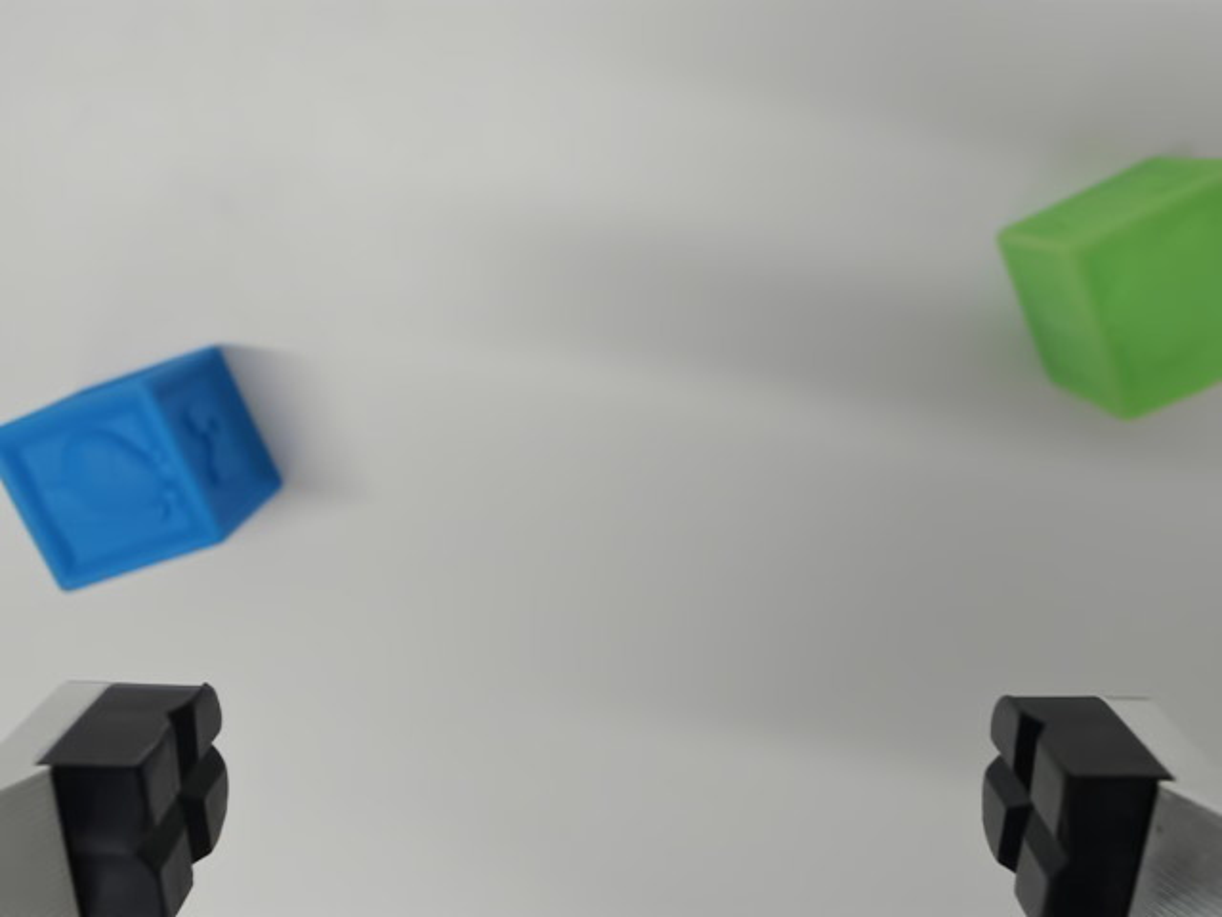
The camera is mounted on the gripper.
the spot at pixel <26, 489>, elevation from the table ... 0.05 m
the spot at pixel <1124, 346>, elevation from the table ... 0.05 m
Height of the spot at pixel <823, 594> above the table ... 0.00 m
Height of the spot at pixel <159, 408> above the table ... 0.05 m
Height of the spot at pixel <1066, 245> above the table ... 0.05 m
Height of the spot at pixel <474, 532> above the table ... 0.00 m
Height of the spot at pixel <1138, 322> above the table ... 0.05 m
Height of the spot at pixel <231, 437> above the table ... 0.02 m
